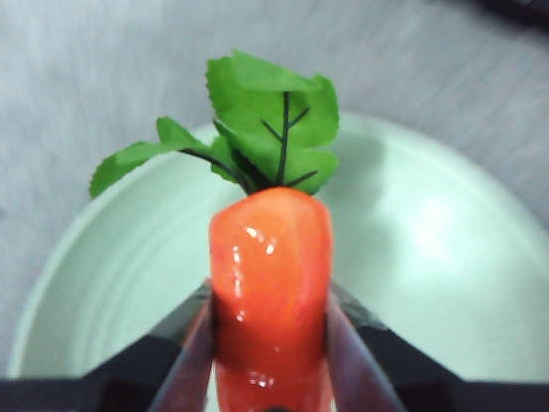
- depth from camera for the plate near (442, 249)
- About 18.2cm from the camera.
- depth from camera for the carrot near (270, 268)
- About 11.3cm from the camera.
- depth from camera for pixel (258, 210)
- About 11.8cm from the camera.
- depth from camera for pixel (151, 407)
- About 7.5cm from the camera.
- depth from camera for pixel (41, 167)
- About 23.5cm from the camera.
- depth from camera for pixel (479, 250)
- About 17.8cm from the camera.
